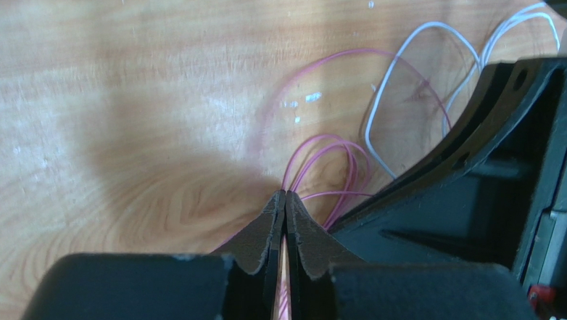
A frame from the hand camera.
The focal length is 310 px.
* **the surface at (23, 212) camera range:** 0.106 metres
* **the surface at (439, 70) depth (from camera):** 0.185 metres
* **the surface at (38, 248) camera range:** 0.110 metres
